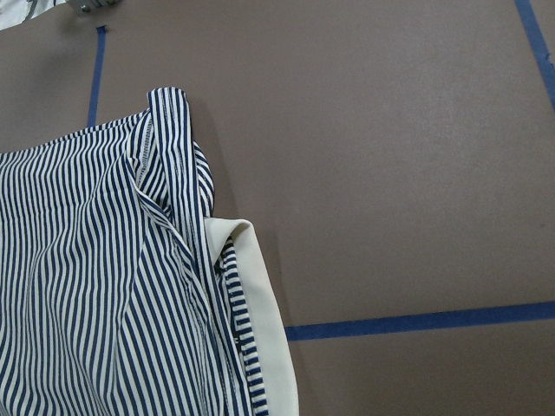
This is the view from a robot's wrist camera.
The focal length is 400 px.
Question: Camera distance of the surface at 79,13?
Answer: About 46.6cm

Question: From the camera, how far is the surface at 413,29?
Answer: About 33.3cm

Question: Tell me: the surface at 505,315 or the surface at 270,157, which is nearer the camera?
Answer: The surface at 505,315

Question: What's the range from the camera to the surface at 148,245?
Answer: About 32.5cm

Question: Estimate depth: the surface at 113,227.
Answer: About 34.9cm

Question: Where along the depth axis is the surface at 34,179, counting from the camera?
Answer: About 38.2cm

Question: How far off is the surface at 113,227 from the surface at 505,315?
Answer: About 30.5cm

Question: Could you work out the distance between the surface at 34,179 and the surface at 413,29?
Answer: About 36.9cm

